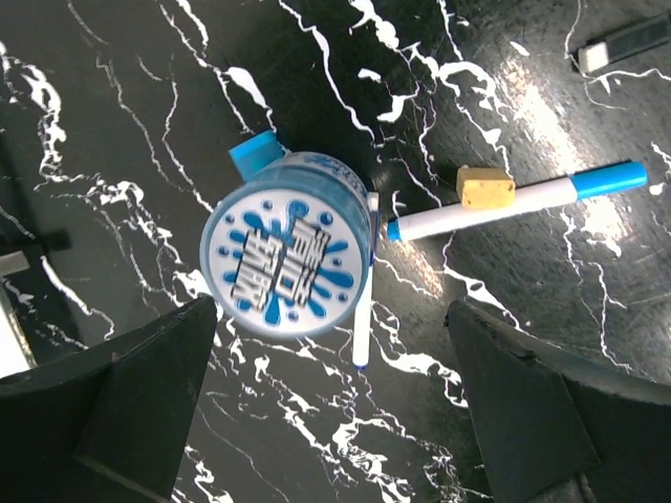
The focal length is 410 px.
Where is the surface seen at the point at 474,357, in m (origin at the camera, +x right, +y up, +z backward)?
(0.042, -0.031, -0.124)

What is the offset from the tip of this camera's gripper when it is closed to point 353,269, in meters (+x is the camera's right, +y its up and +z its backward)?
(0.008, 0.014, -0.002)

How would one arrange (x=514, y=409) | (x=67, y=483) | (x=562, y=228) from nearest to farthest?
(x=67, y=483) < (x=514, y=409) < (x=562, y=228)

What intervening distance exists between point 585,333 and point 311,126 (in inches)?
7.55

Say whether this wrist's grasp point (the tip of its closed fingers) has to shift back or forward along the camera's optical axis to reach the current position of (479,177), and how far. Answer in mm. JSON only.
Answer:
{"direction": "forward", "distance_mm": 36}

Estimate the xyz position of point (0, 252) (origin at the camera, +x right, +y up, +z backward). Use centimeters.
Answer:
(-21.9, 0.2, -26.3)

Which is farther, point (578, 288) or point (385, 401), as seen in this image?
point (385, 401)

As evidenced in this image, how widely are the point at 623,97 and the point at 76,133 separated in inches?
11.51

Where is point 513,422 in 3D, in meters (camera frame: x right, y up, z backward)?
(0.042, -0.040, -0.097)

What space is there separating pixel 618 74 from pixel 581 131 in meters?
0.027

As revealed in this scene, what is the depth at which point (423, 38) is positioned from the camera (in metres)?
0.191

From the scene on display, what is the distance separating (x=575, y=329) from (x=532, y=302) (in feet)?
0.098

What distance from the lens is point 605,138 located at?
192mm

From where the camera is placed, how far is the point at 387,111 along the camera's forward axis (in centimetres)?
20.6

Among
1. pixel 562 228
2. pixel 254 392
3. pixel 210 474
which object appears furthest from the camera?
pixel 210 474

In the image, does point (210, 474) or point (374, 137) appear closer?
point (374, 137)

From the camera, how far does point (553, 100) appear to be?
0.624ft

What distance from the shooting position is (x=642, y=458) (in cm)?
5.8

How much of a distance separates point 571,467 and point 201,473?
1.100 ft

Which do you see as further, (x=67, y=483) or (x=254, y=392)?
(x=254, y=392)

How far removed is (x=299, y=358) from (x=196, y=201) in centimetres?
12.1

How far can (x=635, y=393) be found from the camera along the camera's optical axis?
67 mm

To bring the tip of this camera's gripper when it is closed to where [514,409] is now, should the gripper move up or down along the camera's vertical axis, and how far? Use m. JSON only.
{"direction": "down", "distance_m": 0.017}

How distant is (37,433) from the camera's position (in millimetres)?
61

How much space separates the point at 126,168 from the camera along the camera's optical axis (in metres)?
0.244

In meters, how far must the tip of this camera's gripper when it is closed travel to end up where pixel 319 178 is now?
0.048

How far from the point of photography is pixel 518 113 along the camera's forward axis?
19.5 cm
